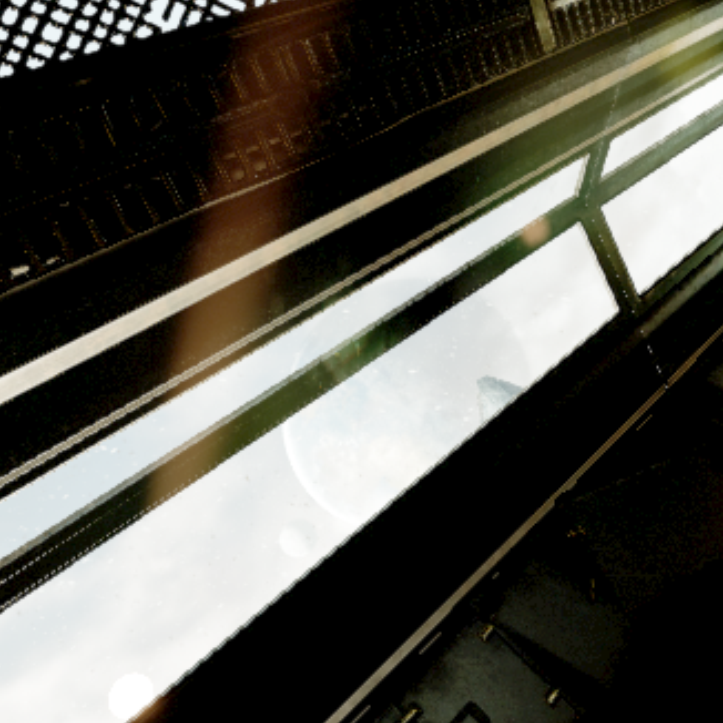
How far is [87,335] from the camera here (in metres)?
2.05

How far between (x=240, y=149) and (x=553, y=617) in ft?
7.95

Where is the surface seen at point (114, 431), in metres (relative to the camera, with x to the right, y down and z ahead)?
(-0.76, 0.21, 2.35)

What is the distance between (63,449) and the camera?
2.25 m

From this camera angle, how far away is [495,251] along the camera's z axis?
3.43 meters

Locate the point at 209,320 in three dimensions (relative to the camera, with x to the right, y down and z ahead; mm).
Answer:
(-473, -138, 2339)

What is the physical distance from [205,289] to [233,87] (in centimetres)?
61

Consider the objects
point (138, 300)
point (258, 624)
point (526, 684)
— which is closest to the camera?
point (138, 300)

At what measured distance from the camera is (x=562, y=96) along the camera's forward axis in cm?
300

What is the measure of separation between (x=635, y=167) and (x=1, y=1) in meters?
3.35

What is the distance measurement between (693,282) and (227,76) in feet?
10.8

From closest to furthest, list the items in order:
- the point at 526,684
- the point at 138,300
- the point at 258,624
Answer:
the point at 138,300 → the point at 258,624 → the point at 526,684

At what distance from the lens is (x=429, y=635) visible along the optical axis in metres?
3.16

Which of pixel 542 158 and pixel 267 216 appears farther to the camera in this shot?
pixel 542 158

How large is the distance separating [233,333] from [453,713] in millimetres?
1821

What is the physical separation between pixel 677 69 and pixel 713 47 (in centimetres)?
39

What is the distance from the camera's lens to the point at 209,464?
2.75 metres

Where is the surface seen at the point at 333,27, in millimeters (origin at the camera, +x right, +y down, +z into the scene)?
(-82, -1091, 2289)

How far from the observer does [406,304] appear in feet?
10.4

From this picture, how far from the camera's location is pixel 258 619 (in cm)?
281

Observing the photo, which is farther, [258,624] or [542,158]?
[542,158]

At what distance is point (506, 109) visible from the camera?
109 inches
